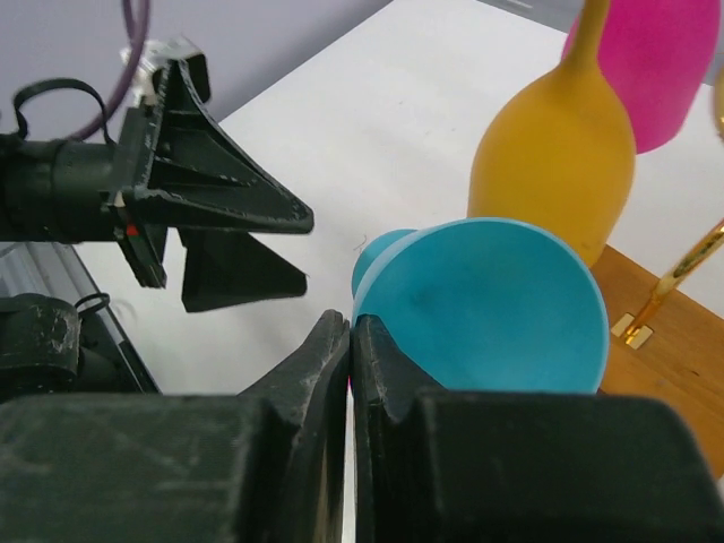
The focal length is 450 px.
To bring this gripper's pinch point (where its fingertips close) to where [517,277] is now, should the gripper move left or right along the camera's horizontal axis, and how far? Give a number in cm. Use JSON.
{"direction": "right", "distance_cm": 5.8}

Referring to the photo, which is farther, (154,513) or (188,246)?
(188,246)

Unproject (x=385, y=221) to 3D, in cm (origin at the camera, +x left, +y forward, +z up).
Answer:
(-3.0, 51.3, 5.4)

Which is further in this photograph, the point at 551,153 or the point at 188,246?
the point at 188,246

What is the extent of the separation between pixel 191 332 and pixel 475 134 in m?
0.413

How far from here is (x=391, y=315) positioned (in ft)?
0.543

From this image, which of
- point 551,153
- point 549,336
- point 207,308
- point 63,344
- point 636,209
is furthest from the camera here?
point 636,209

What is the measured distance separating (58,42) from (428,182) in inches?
17.87

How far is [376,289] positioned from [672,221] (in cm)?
43.8

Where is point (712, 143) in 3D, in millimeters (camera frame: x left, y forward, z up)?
(-390, 486, 138)

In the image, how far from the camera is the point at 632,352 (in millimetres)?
371

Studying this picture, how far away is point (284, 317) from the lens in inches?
18.58

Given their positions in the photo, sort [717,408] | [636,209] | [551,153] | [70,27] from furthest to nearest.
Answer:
[70,27], [636,209], [717,408], [551,153]

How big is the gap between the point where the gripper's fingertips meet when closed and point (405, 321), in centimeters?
3.0

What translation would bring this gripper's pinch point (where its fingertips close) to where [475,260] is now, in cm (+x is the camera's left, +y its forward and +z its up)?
(-4.3, 0.6, 2.1)

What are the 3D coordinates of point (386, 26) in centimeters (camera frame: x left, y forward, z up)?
(-4.4, 70.9, 38.8)

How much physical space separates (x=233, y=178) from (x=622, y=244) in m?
0.395

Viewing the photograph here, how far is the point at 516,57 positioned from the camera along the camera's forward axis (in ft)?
2.022

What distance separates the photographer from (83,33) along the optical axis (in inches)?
20.12

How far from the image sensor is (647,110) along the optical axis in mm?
249

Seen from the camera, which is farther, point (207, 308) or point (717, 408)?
point (717, 408)

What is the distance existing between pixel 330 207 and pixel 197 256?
27.4cm

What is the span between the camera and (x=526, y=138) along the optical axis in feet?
0.623

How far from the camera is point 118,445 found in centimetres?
3.2

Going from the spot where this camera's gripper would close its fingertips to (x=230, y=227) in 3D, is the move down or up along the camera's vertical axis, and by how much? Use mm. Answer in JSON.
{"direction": "up", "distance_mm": 38}

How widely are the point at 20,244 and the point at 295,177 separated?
0.391 meters

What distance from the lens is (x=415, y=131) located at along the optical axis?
57.7 cm
